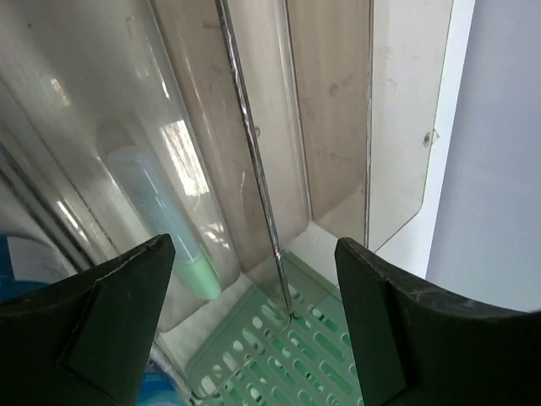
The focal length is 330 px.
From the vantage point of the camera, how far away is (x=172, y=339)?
0.820ft

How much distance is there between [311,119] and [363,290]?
150 mm

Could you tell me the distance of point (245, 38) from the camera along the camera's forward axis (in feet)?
0.60

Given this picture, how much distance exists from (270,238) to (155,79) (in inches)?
3.92

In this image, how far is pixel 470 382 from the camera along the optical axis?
5.7cm

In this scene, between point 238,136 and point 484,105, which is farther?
point 484,105

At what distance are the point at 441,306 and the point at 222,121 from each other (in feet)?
0.41

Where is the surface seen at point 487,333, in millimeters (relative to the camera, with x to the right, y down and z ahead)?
(33, 19, 48)

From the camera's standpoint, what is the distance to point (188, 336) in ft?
0.85

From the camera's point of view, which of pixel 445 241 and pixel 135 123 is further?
pixel 445 241

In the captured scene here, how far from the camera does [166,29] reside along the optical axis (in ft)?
0.50

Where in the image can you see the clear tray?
(338, 118)

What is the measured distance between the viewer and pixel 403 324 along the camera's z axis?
0.253ft

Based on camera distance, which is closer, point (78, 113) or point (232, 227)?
point (78, 113)

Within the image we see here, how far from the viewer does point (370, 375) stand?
0.10m

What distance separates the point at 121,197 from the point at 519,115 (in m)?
0.40

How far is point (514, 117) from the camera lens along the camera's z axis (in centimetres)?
35.8

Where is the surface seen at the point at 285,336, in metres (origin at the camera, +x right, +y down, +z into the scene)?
(0.016, 0.099, 0.252)

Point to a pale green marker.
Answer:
(177, 241)
